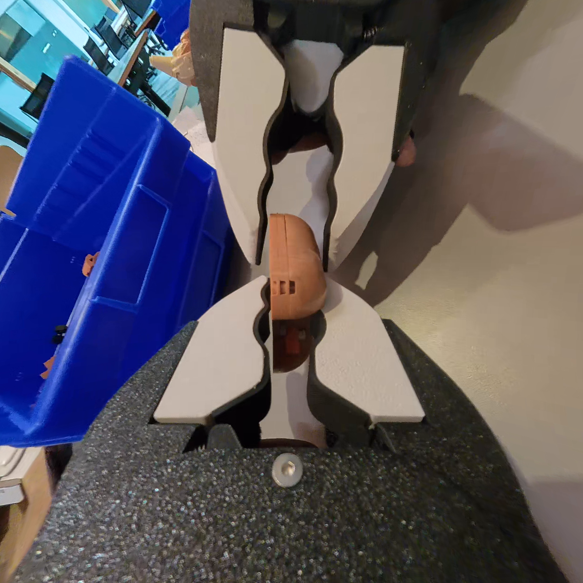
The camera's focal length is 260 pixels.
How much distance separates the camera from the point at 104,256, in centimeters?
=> 14.0
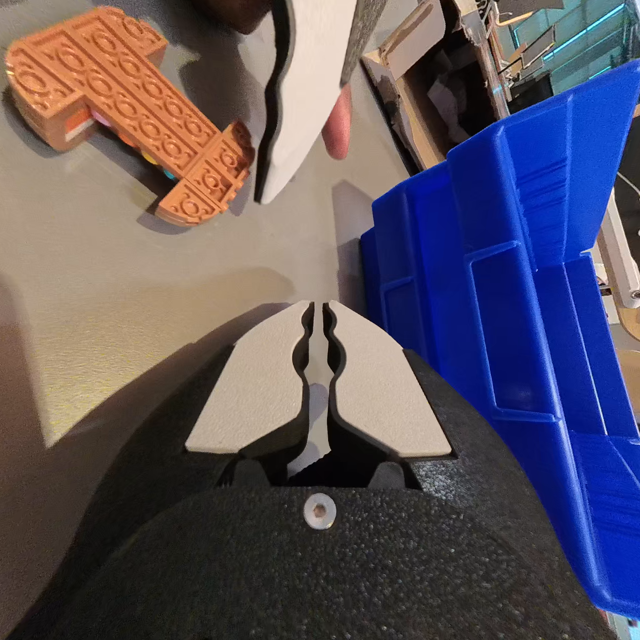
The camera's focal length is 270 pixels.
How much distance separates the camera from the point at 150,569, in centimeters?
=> 4.2
